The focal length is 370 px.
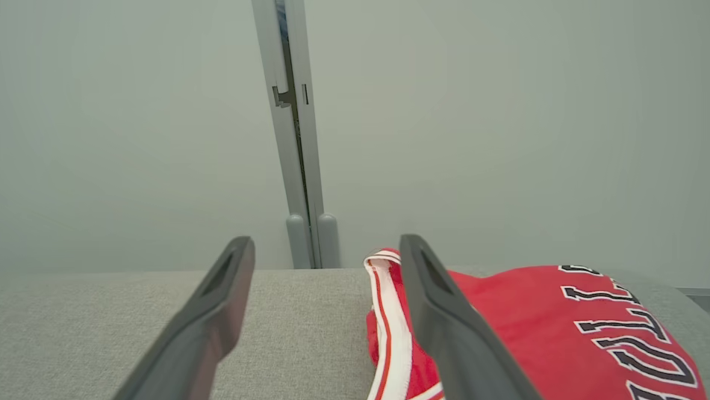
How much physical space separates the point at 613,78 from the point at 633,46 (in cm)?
5.1

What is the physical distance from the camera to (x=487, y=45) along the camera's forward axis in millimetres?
619

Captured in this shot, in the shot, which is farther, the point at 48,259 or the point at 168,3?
the point at 48,259

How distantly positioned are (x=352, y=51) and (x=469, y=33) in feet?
0.608

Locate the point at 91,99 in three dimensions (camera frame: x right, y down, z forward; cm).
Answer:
(-49.1, -18.9, 64.3)

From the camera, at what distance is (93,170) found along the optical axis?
71.0 centimetres

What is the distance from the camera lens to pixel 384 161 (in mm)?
712

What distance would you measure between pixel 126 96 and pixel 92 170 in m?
0.190

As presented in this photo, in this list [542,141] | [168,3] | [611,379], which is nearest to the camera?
[611,379]

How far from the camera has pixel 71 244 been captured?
2.616ft

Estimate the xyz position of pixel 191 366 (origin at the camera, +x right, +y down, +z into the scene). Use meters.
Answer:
(-0.031, 0.032, 0.066)

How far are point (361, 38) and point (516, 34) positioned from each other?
0.240 metres

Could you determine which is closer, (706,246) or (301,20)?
(301,20)

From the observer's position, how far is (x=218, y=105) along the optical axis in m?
0.657

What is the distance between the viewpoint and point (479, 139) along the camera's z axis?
0.695 m

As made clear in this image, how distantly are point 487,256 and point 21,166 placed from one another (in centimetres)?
100.8

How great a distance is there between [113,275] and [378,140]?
1.576ft

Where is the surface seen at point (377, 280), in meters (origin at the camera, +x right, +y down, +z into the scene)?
(0.020, 0.071, 0.323)

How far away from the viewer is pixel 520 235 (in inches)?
31.16

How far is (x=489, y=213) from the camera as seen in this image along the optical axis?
2.517 feet

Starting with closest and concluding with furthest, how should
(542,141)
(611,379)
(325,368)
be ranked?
(611,379) < (325,368) < (542,141)

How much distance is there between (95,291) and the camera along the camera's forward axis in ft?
1.327

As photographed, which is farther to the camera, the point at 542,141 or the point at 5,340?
the point at 542,141
